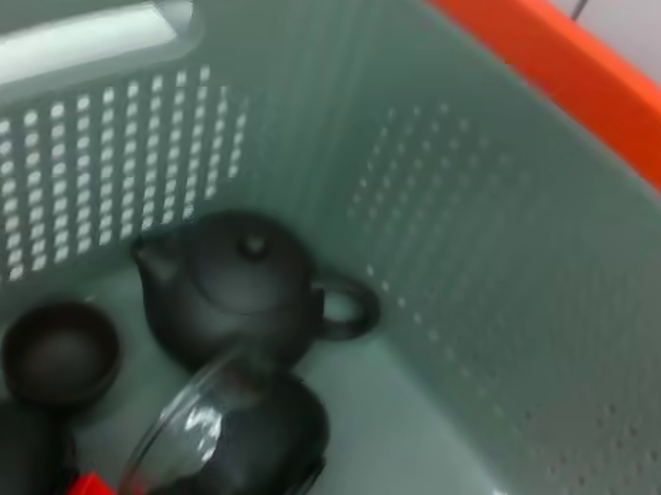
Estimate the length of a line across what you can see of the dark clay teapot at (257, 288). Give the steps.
Physical size ≈ 6.7 cm
Opposite edges: (240, 212), (273, 356)
Size in the image = √((273 - 240)² + (356 - 212)²) = 148 px
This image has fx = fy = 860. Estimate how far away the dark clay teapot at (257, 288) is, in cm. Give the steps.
Depth = focal length · physical size / size in the image = 860 · 6.7 / 148 = 38.9 cm
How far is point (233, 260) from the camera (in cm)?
36.2
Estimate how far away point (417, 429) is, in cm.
37.8
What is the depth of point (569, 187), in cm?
29.3
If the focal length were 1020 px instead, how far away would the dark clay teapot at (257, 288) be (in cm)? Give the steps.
Depth = focal length · physical size / size in the image = 1020 · 6.7 / 148 = 46.2 cm
